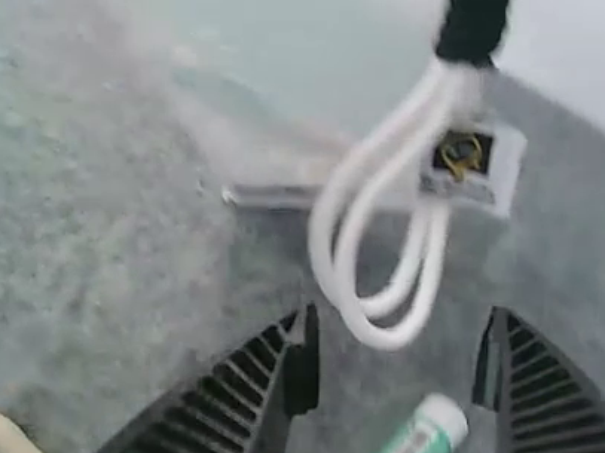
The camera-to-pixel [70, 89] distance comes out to 0.37 metres.
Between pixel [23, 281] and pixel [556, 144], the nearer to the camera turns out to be pixel [23, 281].
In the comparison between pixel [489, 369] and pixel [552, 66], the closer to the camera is pixel [489, 369].
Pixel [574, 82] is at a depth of 0.45 metres.
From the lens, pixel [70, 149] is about 0.34 metres away.
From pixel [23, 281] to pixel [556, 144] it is 0.30 metres.
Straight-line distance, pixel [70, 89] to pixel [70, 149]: 0.04 metres.
